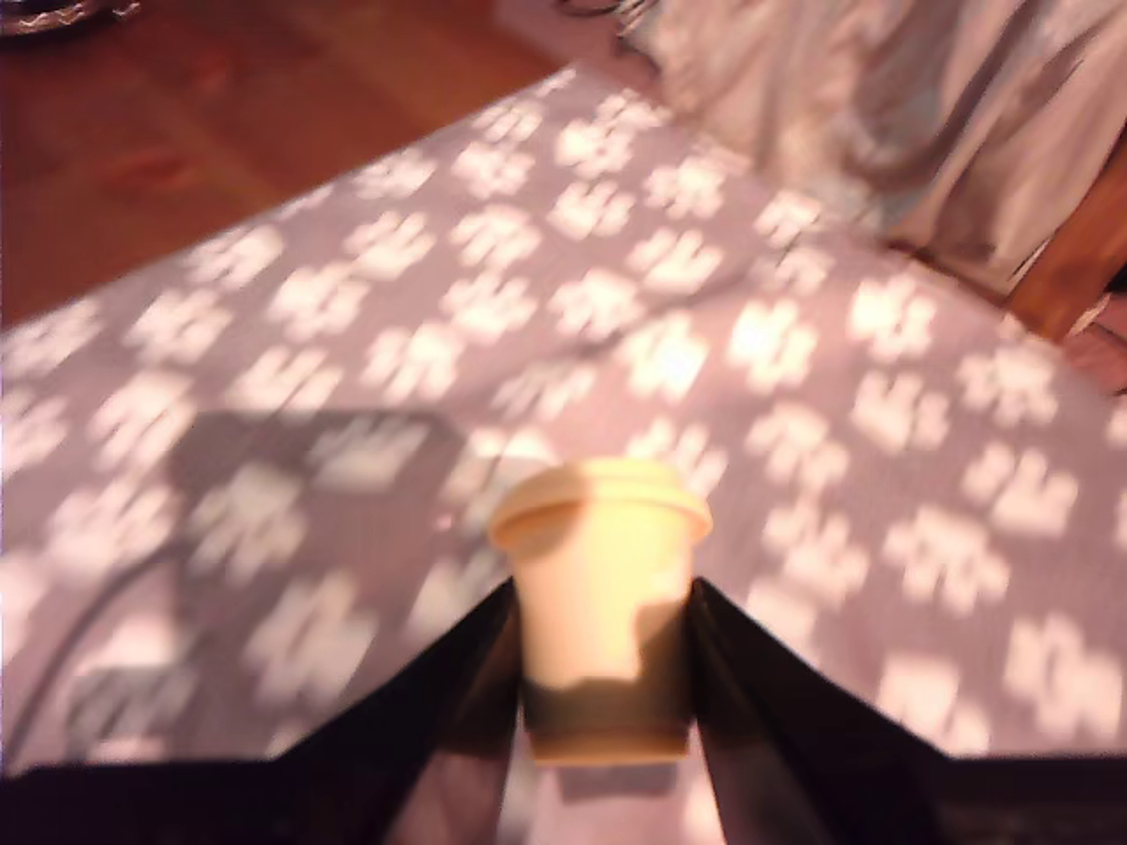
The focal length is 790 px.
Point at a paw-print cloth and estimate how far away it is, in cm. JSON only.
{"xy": [268, 439], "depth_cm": 24.9}
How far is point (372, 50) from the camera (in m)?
0.407
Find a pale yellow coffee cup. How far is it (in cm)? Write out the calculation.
Position in the image: (596, 536)
Edge pixels: (600, 460), (600, 763)
Apparent span = 763 - 460 = 303 px
True span ≈ 4.3 cm
Depth = focal length · true span / apparent span = 790 · 4.3 / 303 = 11.2 cm
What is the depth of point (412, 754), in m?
0.078
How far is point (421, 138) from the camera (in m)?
0.362
